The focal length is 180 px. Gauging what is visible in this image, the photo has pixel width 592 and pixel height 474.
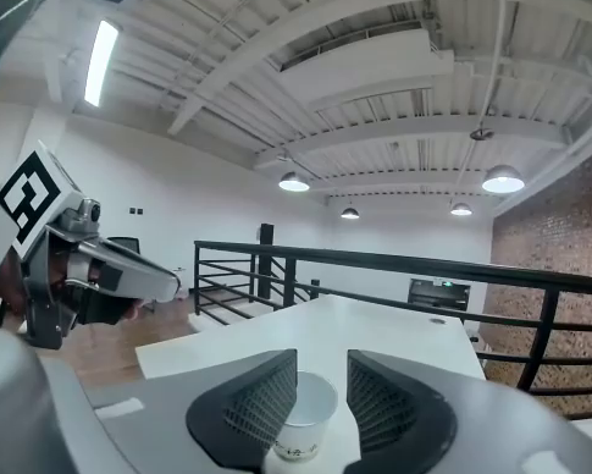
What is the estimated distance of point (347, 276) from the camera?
18.597ft

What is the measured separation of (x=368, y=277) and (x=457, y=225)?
314.2cm

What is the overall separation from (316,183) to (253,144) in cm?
222.3

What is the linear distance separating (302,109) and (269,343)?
311.8 cm

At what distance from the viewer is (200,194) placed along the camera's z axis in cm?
340.6

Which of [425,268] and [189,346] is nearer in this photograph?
[189,346]

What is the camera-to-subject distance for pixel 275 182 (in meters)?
4.834

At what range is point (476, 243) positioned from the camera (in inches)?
148.61

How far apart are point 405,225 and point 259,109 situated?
16.142ft

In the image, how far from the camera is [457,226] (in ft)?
13.672

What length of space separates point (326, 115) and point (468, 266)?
9.485 feet

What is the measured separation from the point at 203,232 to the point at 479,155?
544.5cm

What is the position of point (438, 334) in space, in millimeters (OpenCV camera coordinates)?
(420, 281, 402)

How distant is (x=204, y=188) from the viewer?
11.355 feet

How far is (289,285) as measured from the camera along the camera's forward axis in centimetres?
115.7

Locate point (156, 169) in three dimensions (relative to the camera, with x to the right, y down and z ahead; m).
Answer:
(-2.358, -1.184, 2.758)

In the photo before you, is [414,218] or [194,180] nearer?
[194,180]

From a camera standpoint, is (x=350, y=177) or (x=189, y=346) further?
(x=350, y=177)

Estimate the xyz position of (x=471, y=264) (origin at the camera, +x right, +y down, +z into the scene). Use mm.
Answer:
(712, 93, 550)

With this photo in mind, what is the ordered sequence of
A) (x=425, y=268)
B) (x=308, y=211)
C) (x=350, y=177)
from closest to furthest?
(x=425, y=268), (x=350, y=177), (x=308, y=211)

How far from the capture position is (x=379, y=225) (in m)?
5.627

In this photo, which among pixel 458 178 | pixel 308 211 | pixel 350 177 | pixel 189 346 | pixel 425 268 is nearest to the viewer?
pixel 189 346

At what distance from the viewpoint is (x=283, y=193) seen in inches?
200.40
